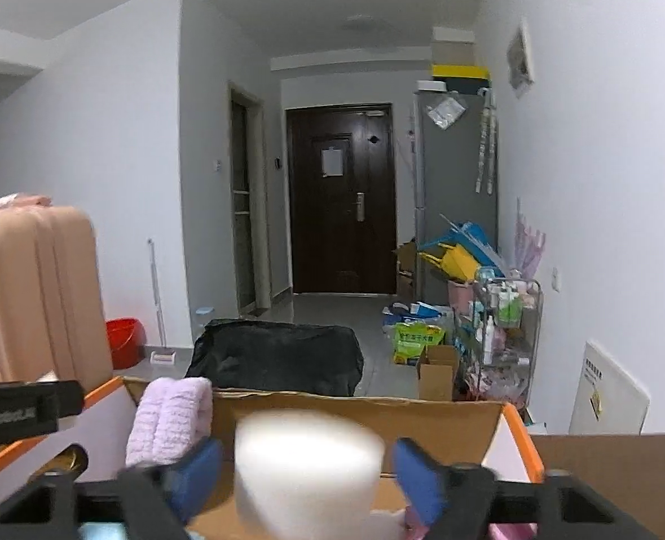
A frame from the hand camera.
Prompt: Which one's nearer, the spot at pixel (579,229) or the spot at pixel (363,199)? Tell me briefly.
Response: The spot at pixel (579,229), by the look of it.

Prompt: From this vantage point, how far off is the spot at pixel (536,49)? Tell me briefly.
Response: 1.5 m, roughly.

Prompt: Depth to the spot at pixel (249,65), please. Tell me briefly.
Response: Close to 3.6 m.

Prompt: how far away is the spot at pixel (6,121) from the spot at pixel (212,174)
Tell me briefly.
Response: roughly 2.1 m

Prompt: What is the depth value of the spot at pixel (6,121)? Tell me briefly.
Response: It's roughly 2.7 m from the lens.

Prompt: camera to the spot at pixel (485,162) distance pls
Tell me briefly.
Response: Close to 2.6 m.

Prompt: Where along the depth axis is the spot at pixel (212,174), counting from the camera? Tell me briefly.
Response: The spot at pixel (212,174) sits about 3.0 m away.

